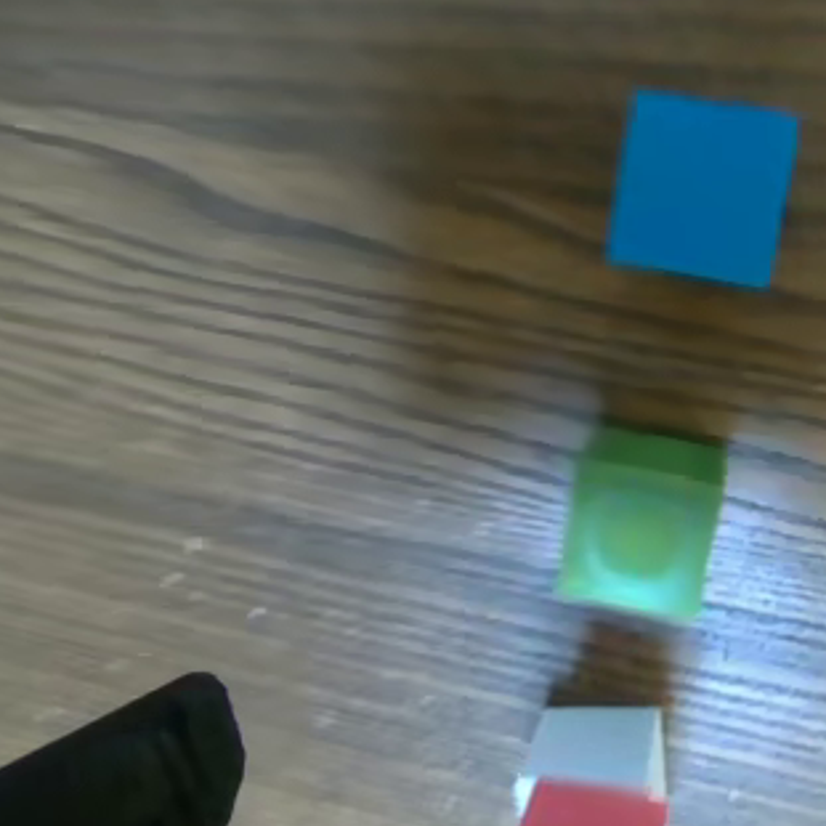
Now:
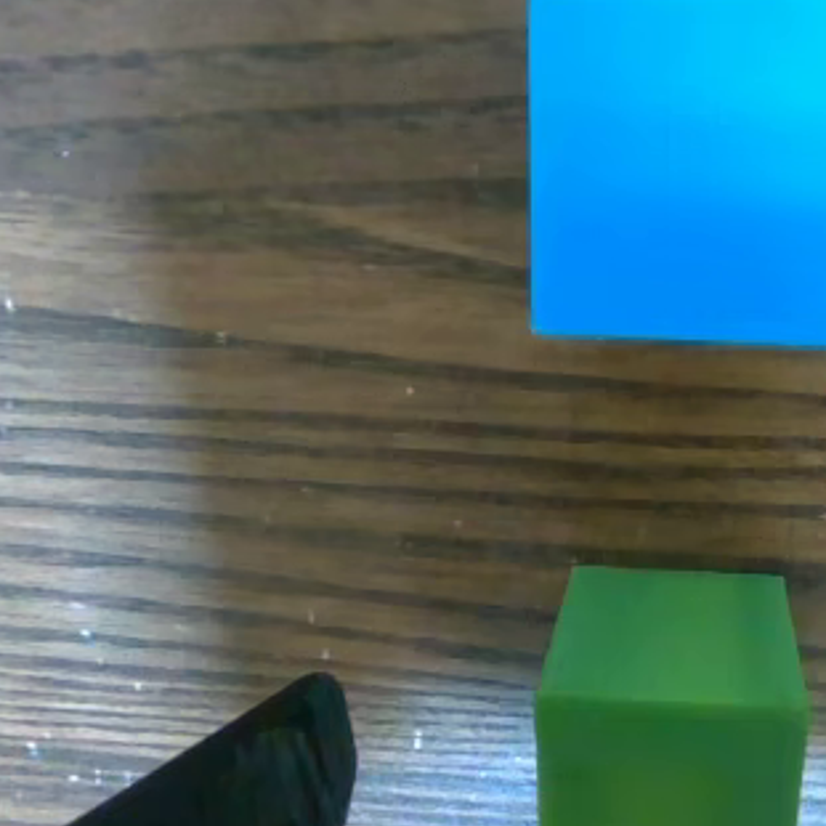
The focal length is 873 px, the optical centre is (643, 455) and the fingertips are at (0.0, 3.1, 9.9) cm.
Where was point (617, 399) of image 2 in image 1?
[641, 323]
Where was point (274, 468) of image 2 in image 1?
[432, 337]
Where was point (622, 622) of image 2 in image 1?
[626, 447]
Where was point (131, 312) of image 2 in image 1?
[368, 233]
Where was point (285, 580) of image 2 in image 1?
[423, 413]
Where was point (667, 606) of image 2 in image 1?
[653, 446]
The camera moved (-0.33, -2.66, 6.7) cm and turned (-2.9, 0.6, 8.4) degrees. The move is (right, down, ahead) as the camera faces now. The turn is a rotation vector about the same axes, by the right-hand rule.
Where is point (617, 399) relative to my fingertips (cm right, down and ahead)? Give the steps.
Same point in image 1: (641, 323)
Lens distortion: small
With the camera's turn undone = (641, 323) rotated by (2.9, -0.6, -8.4) degrees = (609, 280)
Shift in y = 280 - 399 = -119 px
Pixels from centre = 280 - 455 = -175 px
Depth = (focal length * move down - pixels from centre * move ahead) / shift = (873 * (-2.66) - (-175) * 6.7) / (-119) = (-2322.18 - (-1172.5)) / (-119) = -1149.68 / (-119) = 9.7 cm
Right of the camera = (x - centre x) * depth / focal length = (617 - 643) * 9.7 / 873 = -0.3 cm
Down from the camera = (y - centre y) * depth / focal length = (399 - 455) * 9.7 / 873 = -0.6 cm
Offset = (right, down, depth) - fingertips = (-0.3, -0.6, 9.7) - (0.0, 3.1, 9.9) = (-0.3, -3.7, -0.2) cm
If I closed now, would that point be between the fingertips? no
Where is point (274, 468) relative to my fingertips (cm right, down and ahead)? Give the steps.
Same point in image 1: (432, 337)
Lens distortion: small
With the camera's turn undone = (432, 337) rotated by (2.9, -0.6, -8.4) degrees = (402, 325)
Shift in y = 325 - 468 = -143 px
Pixels from centre = 325 - 455 = -130 px
Depth = (focal length * move down - pixels from centre * move ahead) / shift = (873 * (-2.66) - (-130) * 6.7) / (-143) = (-2322.18 - (-871)) / (-143) = -1451.18 / (-143) = 10.1 cm
Right of the camera = (x - centre x) * depth / focal length = (274 - 643) * 10.1 / 873 = -4.3 cm
Down from the camera = (y - centre y) * depth / focal length = (468 - 455) * 10.1 / 873 = 0.2 cm
Offset = (right, down, depth) - fingertips = (-4.3, 0.2, 10.1) - (0.0, 3.1, 9.9) = (-4.3, -2.9, 0.2) cm
If I closed now, would that point be between the fingertips? no
